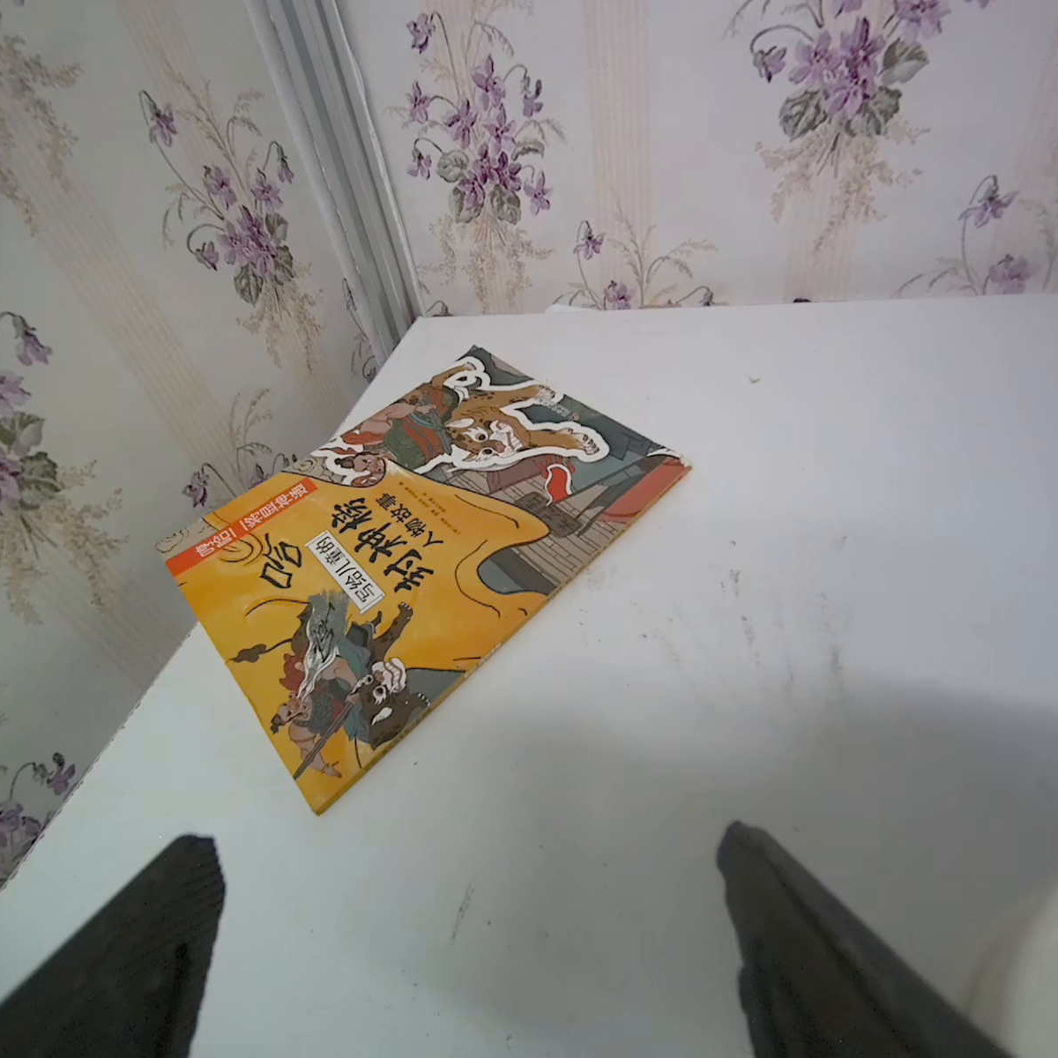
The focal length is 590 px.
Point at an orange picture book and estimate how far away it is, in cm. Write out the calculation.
Pixel: (373, 567)
Edges: (237, 681), (556, 390)
Span in pixels = sqrt((556 - 237)^2 + (681 - 390)^2) = 432 px
Actual span ≈ 22.8 cm
Distance from the camera = focal length * actual span / span in pixels = 590 * 22.8 / 432 = 31.1 cm
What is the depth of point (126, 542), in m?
0.338
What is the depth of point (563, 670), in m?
0.245
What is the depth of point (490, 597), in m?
0.272
